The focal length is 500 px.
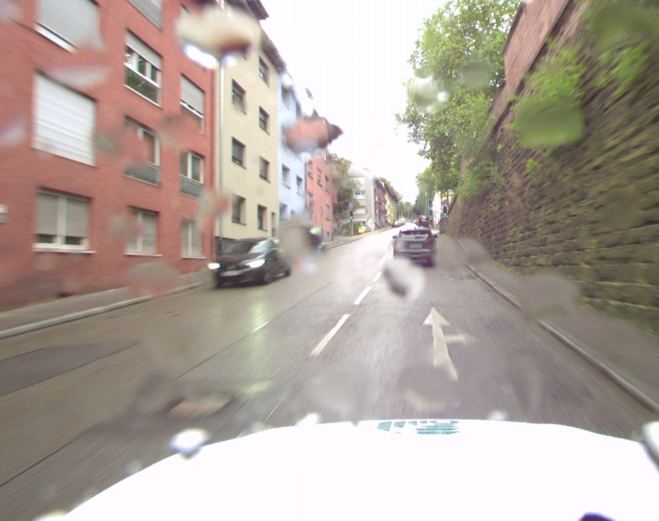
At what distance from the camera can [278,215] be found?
104ft

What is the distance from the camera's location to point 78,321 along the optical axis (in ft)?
35.5

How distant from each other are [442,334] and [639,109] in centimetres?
491

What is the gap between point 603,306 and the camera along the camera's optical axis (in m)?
7.87

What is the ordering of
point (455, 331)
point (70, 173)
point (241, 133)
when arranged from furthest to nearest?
point (241, 133) → point (70, 173) → point (455, 331)

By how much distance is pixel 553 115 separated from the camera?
1106 cm

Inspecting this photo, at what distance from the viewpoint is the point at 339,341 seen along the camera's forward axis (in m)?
7.16

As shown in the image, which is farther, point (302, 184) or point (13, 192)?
point (302, 184)

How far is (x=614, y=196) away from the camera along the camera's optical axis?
315 inches

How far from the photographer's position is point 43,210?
523 inches

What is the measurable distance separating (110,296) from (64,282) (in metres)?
1.07

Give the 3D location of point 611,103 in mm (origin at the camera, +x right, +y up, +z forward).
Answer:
(5455, 2978, 8707)

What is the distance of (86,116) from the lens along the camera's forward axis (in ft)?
48.4

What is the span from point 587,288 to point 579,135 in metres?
3.81

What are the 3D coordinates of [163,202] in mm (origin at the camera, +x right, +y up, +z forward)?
(-5550, 2037, 18505)

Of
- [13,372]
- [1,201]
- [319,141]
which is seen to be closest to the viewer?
[13,372]

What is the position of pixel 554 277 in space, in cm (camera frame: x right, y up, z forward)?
(524, -40, 1091)

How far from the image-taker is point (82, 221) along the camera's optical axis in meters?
14.6

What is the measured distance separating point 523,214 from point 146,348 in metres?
12.0

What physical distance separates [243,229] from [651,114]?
20.9m

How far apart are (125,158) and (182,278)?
4327mm

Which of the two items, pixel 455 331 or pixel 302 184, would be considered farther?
pixel 302 184

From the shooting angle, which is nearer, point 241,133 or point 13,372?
point 13,372
